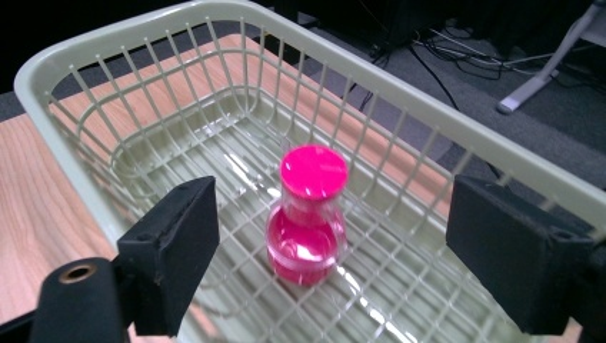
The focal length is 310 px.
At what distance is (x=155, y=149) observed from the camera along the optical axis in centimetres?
34.7

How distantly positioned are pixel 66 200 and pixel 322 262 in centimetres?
30.4

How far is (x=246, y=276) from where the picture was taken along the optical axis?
27.3cm

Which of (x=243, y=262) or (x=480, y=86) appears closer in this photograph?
(x=243, y=262)

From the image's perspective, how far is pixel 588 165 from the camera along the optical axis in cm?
123.2

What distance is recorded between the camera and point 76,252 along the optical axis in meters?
0.31

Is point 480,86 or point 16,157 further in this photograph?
point 480,86

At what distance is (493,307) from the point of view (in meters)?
0.26

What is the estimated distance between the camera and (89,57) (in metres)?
0.28

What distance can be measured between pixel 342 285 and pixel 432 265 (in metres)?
0.09

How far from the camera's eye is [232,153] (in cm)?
36.0

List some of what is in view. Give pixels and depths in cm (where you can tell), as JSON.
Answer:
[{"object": "pale green wire basket", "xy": [107, 57]}, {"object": "pink cap", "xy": [315, 172], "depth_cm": 19.1}]

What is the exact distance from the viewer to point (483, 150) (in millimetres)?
226

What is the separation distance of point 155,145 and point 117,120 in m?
0.12

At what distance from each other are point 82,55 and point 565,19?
201.1 cm

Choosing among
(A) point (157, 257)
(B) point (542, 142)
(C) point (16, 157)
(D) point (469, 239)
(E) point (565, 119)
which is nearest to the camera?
(A) point (157, 257)

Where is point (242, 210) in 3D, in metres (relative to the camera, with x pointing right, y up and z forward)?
(-0.060, -0.039, 0.313)

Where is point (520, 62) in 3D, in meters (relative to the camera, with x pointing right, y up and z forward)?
(1.165, 0.587, 1.634)
